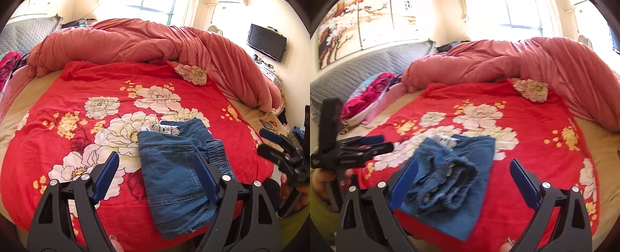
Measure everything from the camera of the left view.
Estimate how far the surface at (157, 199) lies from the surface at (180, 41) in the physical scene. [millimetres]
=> 651
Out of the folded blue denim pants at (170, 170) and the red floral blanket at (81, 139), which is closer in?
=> folded blue denim pants
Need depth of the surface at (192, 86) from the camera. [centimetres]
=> 50.2
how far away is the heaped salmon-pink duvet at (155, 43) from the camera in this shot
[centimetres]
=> 48.0
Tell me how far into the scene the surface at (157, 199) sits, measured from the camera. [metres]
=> 0.142
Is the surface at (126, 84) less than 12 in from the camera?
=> no
